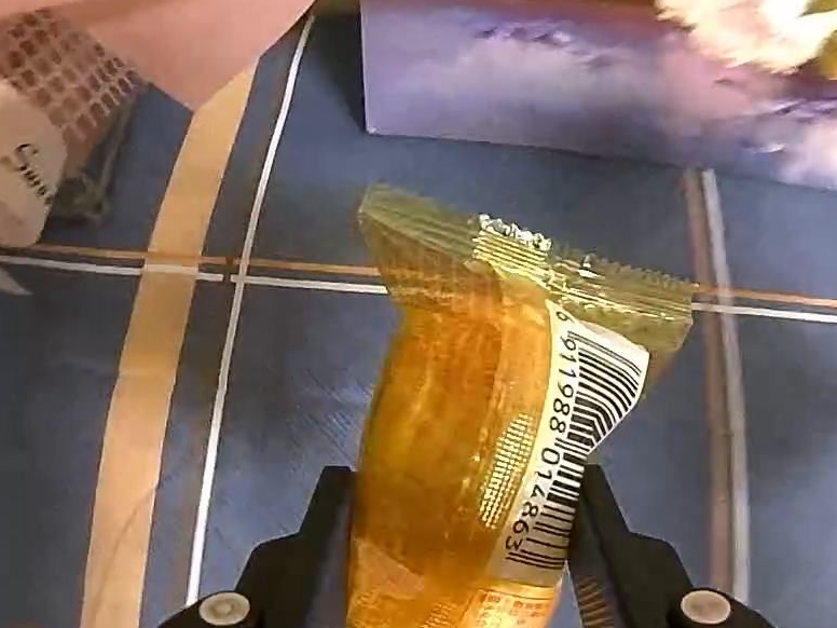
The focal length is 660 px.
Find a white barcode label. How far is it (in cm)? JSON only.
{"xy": [599, 370], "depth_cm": 11.0}
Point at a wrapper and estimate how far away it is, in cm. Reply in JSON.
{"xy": [526, 345], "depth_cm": 10.7}
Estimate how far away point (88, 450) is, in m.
0.226
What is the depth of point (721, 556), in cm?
22.2
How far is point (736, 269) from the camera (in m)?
0.271
